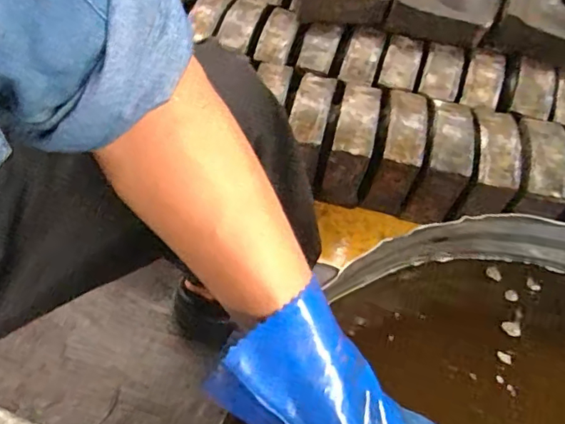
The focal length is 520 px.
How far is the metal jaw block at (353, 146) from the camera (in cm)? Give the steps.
Edge pixels: (366, 86), (338, 205)
Real size ≈ 21.9 cm
Size in pixels = sqrt((366 - 338)^2 + (205 - 86)^2) = 122 px
Distance from the camera = focal length * real size / size in pixels = 520 * 21.9 / 122 = 93.3 cm
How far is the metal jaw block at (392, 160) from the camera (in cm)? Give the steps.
Edge pixels: (414, 94), (384, 213)
Real size ≈ 21.9 cm
Size in pixels = sqrt((414 - 384)^2 + (213 - 94)^2) = 123 px
Distance from the camera = focal length * real size / size in pixels = 520 * 21.9 / 123 = 92.6 cm
